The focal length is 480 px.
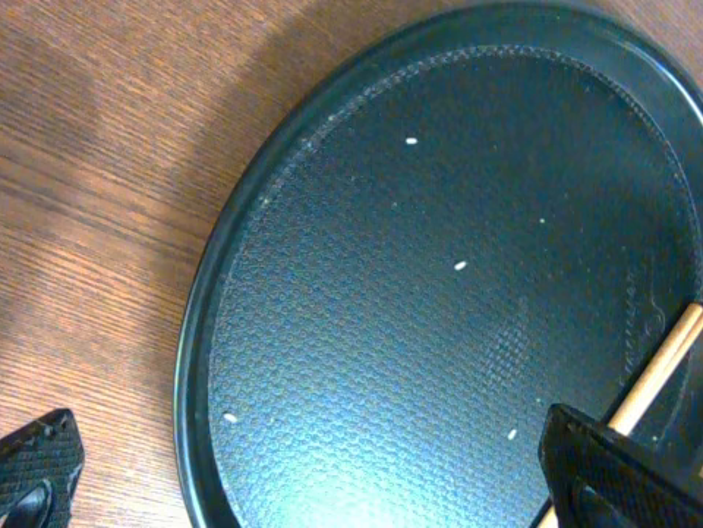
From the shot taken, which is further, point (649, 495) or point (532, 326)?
point (532, 326)

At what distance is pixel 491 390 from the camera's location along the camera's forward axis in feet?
0.91

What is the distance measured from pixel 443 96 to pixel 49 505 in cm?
22.3

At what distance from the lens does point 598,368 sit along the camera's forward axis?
0.31m

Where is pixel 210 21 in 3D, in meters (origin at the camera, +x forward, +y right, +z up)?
(0.190, -0.058, 0.099)

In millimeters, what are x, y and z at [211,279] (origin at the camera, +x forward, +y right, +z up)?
(194, -59, -6)

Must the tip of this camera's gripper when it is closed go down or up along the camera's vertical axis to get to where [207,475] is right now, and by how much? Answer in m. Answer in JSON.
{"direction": "down", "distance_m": 0.063}

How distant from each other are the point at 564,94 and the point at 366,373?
0.18 meters

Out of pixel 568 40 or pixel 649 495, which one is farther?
pixel 568 40

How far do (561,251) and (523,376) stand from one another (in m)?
0.08

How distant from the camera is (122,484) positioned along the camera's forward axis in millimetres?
202

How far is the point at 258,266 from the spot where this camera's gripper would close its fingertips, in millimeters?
126

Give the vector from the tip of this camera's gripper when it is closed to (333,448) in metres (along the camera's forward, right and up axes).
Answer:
(0.147, -0.001, -0.060)

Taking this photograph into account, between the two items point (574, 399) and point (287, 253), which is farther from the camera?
point (574, 399)

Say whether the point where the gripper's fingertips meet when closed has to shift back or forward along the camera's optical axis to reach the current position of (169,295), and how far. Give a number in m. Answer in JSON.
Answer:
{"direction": "forward", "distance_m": 0.104}

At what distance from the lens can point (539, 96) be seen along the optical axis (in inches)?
10.25

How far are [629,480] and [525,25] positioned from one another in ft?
0.74

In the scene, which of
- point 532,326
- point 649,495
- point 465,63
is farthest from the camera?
point 532,326

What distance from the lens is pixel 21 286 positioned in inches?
6.88

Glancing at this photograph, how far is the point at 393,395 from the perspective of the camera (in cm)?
25.1

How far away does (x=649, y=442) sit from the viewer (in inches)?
13.53

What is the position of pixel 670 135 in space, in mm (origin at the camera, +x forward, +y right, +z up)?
(298, 190, 77)

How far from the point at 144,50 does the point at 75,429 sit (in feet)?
0.49

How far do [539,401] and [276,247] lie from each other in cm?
19.1

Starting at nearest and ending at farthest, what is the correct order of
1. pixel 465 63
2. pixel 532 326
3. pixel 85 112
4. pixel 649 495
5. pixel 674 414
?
1. pixel 649 495
2. pixel 85 112
3. pixel 465 63
4. pixel 532 326
5. pixel 674 414

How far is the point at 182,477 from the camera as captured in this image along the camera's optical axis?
0.20 m

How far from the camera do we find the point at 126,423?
19.9cm
